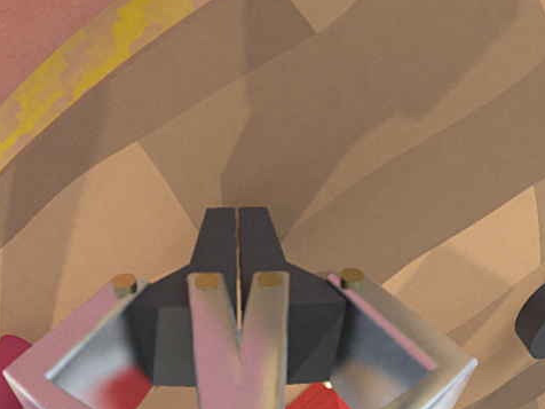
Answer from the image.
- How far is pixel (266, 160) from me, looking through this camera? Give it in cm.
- 10.0 cm
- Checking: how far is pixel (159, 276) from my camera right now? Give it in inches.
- 4.5 in
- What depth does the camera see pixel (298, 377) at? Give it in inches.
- 2.9 in
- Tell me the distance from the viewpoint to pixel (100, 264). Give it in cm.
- 11.1 cm
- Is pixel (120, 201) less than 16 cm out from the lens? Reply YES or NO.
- YES
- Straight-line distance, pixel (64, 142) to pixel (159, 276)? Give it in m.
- 0.050 m
